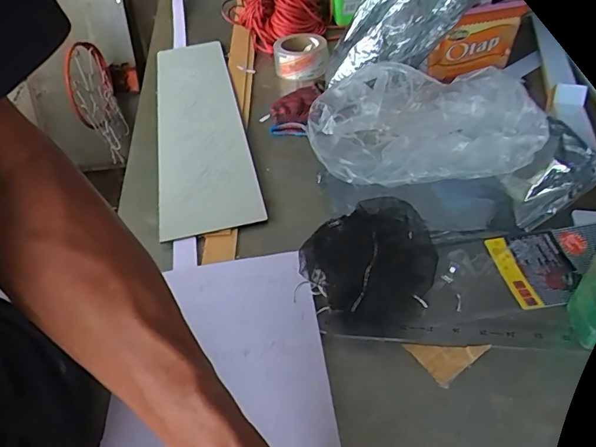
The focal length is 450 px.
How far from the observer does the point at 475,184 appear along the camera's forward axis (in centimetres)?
57.0

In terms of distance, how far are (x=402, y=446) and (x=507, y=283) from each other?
8.33 inches

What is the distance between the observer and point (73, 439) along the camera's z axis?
35.1 centimetres

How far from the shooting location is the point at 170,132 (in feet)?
2.522

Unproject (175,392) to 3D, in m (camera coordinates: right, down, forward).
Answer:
(-0.067, 0.092, 0.246)

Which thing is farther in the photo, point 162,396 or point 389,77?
point 389,77

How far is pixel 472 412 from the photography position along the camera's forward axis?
38.5 centimetres

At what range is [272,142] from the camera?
737 mm

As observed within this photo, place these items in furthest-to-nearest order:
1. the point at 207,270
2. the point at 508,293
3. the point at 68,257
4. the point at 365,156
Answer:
the point at 365,156 > the point at 207,270 > the point at 508,293 > the point at 68,257

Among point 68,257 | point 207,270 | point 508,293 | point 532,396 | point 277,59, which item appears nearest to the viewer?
point 68,257

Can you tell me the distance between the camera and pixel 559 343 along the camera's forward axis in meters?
0.428

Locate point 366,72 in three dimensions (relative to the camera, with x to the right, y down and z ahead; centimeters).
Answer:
(9.3, -20.6, 61.1)

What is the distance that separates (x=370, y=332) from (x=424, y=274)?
0.078m

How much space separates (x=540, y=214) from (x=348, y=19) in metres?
0.662

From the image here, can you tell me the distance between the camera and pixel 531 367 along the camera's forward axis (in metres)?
0.416

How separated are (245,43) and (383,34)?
1.364ft

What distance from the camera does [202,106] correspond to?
31.62 inches

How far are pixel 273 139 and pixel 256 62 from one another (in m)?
0.305

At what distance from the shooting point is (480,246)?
1.725ft

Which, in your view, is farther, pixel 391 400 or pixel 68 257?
pixel 391 400

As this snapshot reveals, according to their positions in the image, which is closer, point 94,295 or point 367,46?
point 94,295

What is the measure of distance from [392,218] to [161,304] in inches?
12.12

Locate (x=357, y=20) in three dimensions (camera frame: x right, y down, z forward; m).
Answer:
(0.101, -0.346, 0.768)
